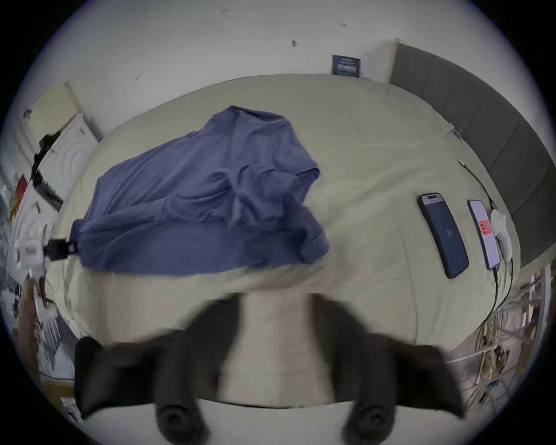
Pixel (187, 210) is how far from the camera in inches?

8.5

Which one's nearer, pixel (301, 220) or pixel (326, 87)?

pixel (301, 220)

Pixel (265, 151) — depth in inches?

10.3

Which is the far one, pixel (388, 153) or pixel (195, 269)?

pixel (388, 153)

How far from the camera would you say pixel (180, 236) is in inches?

8.2

